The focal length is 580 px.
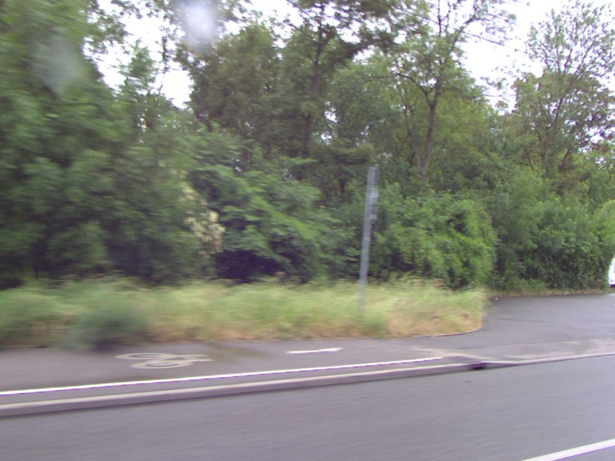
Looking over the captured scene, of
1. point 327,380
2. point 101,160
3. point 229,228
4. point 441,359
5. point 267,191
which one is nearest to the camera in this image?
point 327,380

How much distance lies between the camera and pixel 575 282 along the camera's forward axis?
41.9 meters

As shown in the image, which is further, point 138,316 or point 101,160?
point 101,160

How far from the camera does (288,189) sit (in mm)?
18643

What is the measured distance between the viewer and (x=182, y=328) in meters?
9.92

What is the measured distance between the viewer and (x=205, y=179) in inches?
741

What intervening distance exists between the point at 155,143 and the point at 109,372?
6887 mm

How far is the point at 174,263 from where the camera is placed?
1372 centimetres

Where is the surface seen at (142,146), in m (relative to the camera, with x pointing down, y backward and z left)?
(-1.70, -12.03, 3.50)

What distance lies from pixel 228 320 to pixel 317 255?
39.1 ft

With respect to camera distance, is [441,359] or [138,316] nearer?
[138,316]

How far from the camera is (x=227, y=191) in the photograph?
18085 millimetres

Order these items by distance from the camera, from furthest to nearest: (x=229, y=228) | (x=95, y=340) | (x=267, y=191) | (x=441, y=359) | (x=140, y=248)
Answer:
(x=267, y=191) → (x=229, y=228) → (x=140, y=248) → (x=441, y=359) → (x=95, y=340)

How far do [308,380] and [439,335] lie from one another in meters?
6.03

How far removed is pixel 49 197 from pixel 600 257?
41002 millimetres

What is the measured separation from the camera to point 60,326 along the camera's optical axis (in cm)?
863

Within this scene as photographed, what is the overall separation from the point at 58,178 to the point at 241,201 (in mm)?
7568

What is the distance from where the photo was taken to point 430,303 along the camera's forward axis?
16.5 m

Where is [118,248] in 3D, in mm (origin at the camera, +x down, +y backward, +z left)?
(422, -14046, 4741)

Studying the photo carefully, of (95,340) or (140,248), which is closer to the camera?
(95,340)

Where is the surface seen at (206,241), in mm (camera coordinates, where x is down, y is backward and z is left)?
(307, -16234, 2898)

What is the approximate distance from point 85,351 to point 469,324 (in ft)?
34.8

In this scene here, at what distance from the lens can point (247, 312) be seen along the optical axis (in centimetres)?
1121
